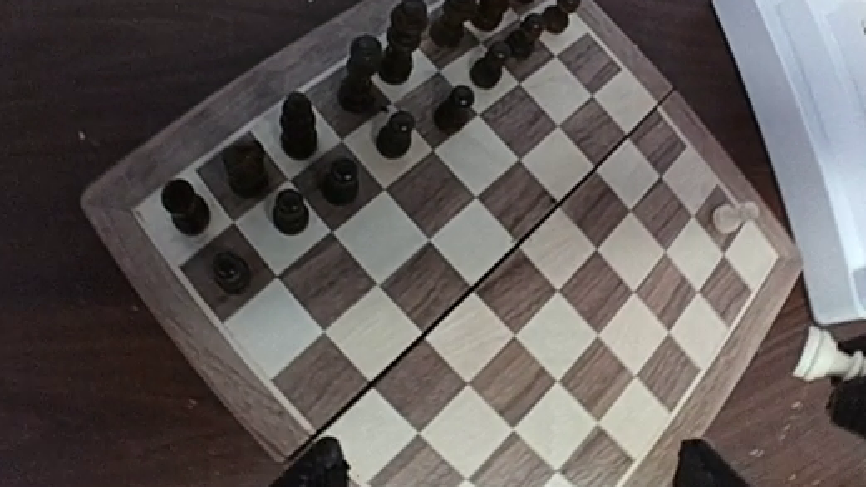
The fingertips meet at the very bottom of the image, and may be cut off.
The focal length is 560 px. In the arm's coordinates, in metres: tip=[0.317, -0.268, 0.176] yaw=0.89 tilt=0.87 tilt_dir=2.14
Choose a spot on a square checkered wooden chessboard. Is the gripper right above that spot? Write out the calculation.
Square checkered wooden chessboard: pixel (504, 431)
Going straight down, the gripper lands at: (396, 426)
Gap right in the picture ≈ 0.047 m
Gap up in the picture ≈ -0.001 m
Picture right, in the arm's axes = (cos(yaw), sin(yaw)) = (cos(0.89), sin(0.89)) = (0.629, 0.777)
Picture up, in the arm's axes = (-sin(yaw), cos(yaw)) = (-0.777, 0.629)
Move = gap right × picture right + gap up × picture up = 0.047 × (0.629, 0.777) + (-0.001) × (-0.777, 0.629) = (0.030, 0.036) m
Target = tip + move = (0.317, -0.268) + (0.030, 0.036) = (0.347, -0.232) m
Length of the move = √(0.030² + 0.036²) = 0.047 m
Lined up (within 0.02 m)? 0.047 ≥ 0.02, so no
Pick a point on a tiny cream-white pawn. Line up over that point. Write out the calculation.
Tiny cream-white pawn: pixel (730, 215)
Going straight down, the gripper lands at: (396, 426)
Gap right in the picture ≈ 0.179 m
Gap up in the picture ≈ 0.110 m
Picture right, in the arm's axes = (cos(yaw), sin(yaw)) = (cos(0.89), sin(0.89)) = (0.629, 0.777)
Picture up, in the arm's axes = (-sin(yaw), cos(yaw)) = (-0.777, 0.629)
Move = gap right × picture right + gap up × picture up = 0.179 × (0.629, 0.777) + 0.110 × (-0.777, 0.629) = (0.027, 0.208) m
Target = tip + move = (0.317, -0.268) + (0.027, 0.208) = (0.344, -0.060) m
Length of the move = √(0.027² + 0.208²) = 0.210 m
Lined up before the move (within 0.02 m)? 0.210 ≥ 0.02, so no
